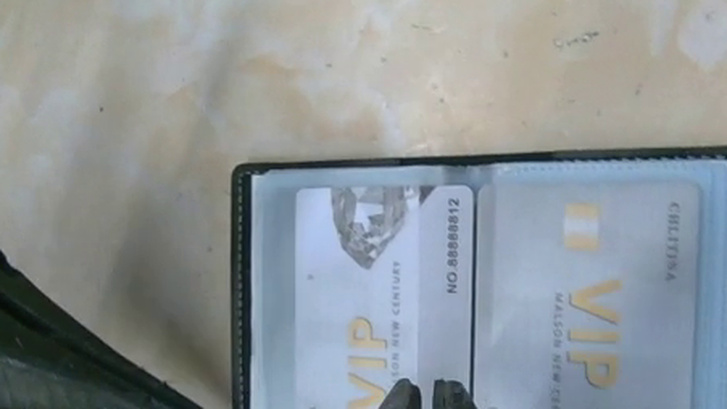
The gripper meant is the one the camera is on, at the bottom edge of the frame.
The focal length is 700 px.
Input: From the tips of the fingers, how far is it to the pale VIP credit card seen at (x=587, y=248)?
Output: Around 5.4 centimeters.
